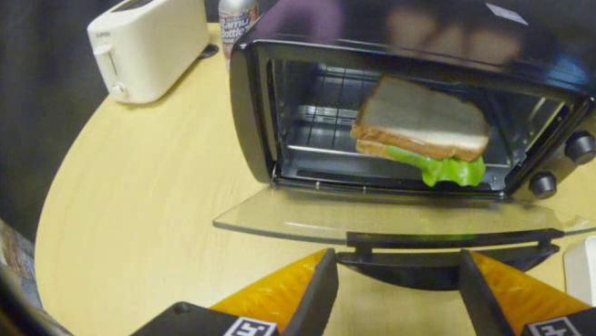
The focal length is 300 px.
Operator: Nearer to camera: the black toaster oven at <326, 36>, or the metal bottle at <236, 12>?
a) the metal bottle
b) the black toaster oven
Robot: b
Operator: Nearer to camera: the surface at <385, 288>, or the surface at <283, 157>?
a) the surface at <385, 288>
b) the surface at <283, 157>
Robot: a
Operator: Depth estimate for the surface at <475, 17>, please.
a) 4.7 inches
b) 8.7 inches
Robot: b
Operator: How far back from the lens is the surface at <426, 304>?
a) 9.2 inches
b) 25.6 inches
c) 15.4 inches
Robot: a
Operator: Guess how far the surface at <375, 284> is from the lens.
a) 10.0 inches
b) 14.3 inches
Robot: a
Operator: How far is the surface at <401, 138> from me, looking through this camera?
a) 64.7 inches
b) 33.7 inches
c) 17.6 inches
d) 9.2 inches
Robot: d
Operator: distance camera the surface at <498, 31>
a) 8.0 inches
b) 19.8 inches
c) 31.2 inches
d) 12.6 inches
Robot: a
